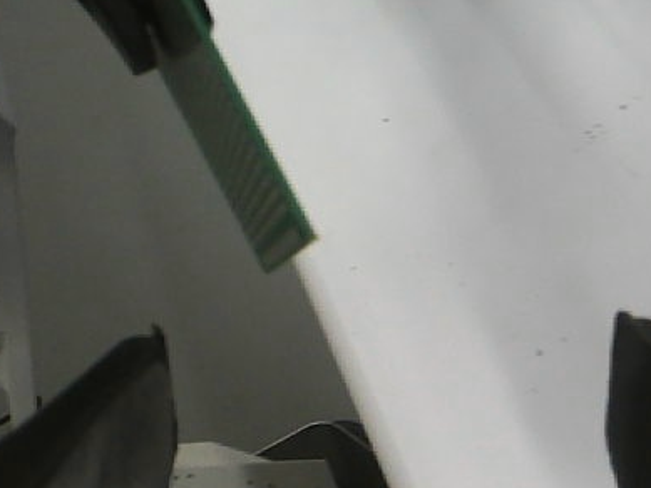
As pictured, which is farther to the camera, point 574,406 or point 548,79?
point 548,79

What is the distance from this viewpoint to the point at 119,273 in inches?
50.65

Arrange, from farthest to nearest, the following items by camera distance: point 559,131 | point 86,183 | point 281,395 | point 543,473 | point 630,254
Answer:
point 86,183
point 281,395
point 559,131
point 630,254
point 543,473

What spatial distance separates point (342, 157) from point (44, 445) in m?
0.264

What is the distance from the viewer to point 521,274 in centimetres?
29.5

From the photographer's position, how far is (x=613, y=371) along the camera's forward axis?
11.2 centimetres

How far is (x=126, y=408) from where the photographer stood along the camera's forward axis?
0.101 metres

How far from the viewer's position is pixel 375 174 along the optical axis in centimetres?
33.5

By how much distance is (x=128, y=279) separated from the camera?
127.6cm

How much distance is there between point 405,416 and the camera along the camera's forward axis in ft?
0.940

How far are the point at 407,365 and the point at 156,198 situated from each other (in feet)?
3.552

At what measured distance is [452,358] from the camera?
0.290 metres

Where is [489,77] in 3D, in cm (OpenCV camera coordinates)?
(6.9, -7.0, 33.8)

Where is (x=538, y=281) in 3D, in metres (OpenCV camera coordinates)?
(0.075, 0.013, 0.292)

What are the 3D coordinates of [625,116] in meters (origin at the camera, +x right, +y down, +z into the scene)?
(0.115, -0.049, 0.309)

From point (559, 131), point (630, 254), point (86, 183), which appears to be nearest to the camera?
point (630, 254)

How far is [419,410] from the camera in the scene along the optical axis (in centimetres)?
28.6

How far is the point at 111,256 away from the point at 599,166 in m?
1.093

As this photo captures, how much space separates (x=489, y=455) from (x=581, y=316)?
0.056m

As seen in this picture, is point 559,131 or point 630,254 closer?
point 630,254

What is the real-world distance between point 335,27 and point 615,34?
0.417ft

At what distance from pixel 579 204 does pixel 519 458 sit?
3.67 inches

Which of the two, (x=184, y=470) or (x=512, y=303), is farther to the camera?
(x=184, y=470)
